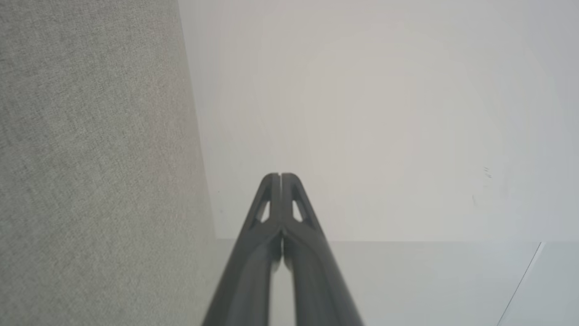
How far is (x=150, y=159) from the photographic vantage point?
0.880ft

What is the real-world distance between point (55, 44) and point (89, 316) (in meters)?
0.171

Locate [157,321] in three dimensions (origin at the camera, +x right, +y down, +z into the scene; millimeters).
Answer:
(-120, 144, 285)

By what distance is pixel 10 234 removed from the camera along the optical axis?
144 millimetres

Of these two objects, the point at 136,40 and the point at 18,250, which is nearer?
the point at 18,250

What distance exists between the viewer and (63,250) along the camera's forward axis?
0.176 m

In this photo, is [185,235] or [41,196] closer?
[41,196]

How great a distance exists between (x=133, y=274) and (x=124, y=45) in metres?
0.182

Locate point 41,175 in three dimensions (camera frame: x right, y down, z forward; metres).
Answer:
(-0.134, 0.007, 0.159)

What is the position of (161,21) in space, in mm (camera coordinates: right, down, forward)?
(-134, -148, 299)

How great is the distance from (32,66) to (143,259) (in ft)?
0.562

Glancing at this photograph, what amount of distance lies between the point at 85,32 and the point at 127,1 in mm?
69

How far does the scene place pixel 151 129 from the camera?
0.271 m

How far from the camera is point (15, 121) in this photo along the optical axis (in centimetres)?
14.2

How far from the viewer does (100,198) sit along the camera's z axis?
8.06 inches

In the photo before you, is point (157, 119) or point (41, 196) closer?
point (41, 196)

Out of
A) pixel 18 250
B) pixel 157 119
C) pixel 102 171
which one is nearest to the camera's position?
pixel 18 250

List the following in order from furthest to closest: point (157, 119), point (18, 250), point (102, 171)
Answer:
point (157, 119)
point (102, 171)
point (18, 250)

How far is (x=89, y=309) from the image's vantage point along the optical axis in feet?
0.652

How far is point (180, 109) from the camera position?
0.341m

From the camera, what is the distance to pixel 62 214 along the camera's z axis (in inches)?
6.86

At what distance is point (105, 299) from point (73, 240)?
0.057 meters

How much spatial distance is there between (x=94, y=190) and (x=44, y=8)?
0.114 m
